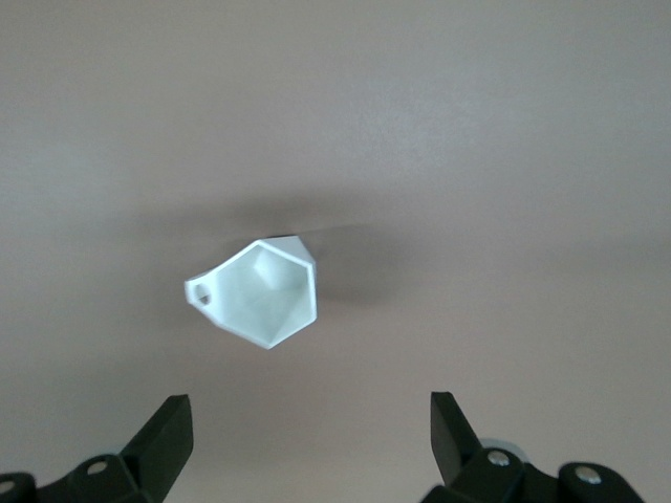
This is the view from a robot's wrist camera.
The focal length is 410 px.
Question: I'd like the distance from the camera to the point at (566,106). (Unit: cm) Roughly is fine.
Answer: Approx. 36 cm.

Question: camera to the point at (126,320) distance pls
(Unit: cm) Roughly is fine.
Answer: Approx. 41 cm.

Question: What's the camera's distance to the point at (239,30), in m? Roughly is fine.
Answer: Approx. 0.35 m.

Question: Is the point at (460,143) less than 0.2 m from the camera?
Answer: No.

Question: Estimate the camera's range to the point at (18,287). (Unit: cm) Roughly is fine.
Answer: Approx. 41 cm.

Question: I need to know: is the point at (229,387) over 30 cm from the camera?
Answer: Yes.

